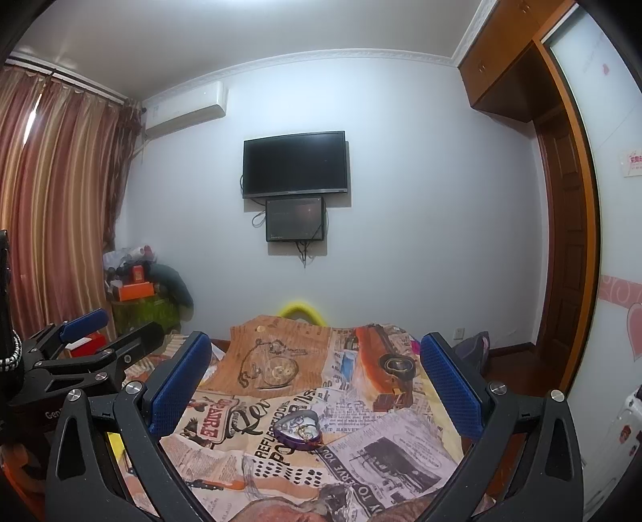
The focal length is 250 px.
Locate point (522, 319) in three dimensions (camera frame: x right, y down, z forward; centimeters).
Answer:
(177.6, 45.9, 149.7)

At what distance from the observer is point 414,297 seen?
161.2 centimetres

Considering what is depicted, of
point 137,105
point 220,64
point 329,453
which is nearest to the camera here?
point 329,453

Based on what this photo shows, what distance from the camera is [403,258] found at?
1.591 metres

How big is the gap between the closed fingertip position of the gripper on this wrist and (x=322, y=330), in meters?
0.990

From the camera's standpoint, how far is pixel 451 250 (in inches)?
60.44

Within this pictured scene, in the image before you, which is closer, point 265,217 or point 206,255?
point 265,217

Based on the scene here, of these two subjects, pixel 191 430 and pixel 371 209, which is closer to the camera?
pixel 191 430

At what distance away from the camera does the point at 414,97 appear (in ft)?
4.691

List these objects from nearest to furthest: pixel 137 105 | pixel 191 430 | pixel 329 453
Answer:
pixel 329 453, pixel 191 430, pixel 137 105

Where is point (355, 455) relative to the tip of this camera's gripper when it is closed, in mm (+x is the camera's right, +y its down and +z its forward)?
(79, 316, 229)

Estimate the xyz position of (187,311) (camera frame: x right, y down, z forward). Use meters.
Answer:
(-1.037, 0.381, 1.858)

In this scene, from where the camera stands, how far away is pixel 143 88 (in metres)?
1.485

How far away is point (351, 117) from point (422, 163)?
1.946ft

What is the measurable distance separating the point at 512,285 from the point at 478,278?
36.9cm

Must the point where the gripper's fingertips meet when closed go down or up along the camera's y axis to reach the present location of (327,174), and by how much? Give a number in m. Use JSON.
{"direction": "up", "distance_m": 0.622}

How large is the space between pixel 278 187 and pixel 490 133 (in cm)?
171.5

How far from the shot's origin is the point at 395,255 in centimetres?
159.7

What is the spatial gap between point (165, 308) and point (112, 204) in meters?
1.103

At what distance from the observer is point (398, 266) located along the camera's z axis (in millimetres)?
1603

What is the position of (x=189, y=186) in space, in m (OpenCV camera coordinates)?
(-0.988, -0.630, 1.749)

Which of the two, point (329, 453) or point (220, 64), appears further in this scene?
point (220, 64)

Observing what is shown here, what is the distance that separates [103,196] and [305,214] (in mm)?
1768

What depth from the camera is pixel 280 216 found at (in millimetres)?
1597

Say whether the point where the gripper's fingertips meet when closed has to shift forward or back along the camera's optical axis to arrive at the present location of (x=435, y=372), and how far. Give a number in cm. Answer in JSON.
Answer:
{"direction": "back", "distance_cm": 1.9}

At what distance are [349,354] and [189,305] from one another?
1.436 meters

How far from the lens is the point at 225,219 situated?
173.2cm
